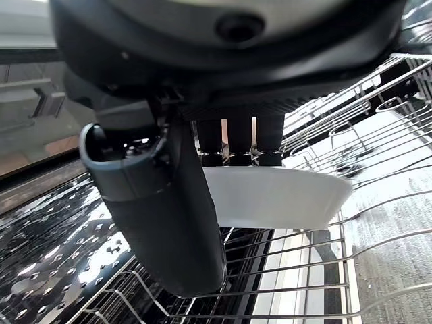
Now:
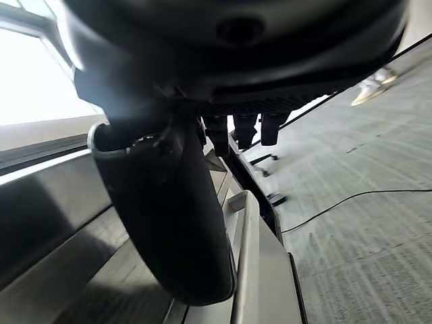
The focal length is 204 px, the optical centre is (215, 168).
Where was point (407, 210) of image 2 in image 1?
out of view
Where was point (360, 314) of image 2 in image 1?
out of view
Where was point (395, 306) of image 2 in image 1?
out of view
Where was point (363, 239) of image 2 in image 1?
out of view
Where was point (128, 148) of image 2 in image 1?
on the gripper
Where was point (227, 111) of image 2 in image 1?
on the gripper
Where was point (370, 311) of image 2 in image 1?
out of view
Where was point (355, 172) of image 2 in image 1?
out of view
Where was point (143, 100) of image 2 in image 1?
on the gripper
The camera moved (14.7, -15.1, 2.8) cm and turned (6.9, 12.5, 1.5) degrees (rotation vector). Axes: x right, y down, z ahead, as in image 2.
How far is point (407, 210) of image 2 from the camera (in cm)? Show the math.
Match in image 1: out of view, so can't triangulate
Estimated depth ≈ 67.4 cm
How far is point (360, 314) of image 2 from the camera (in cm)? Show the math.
Match in image 1: out of view, so can't triangulate
Estimated depth ≈ 52.1 cm
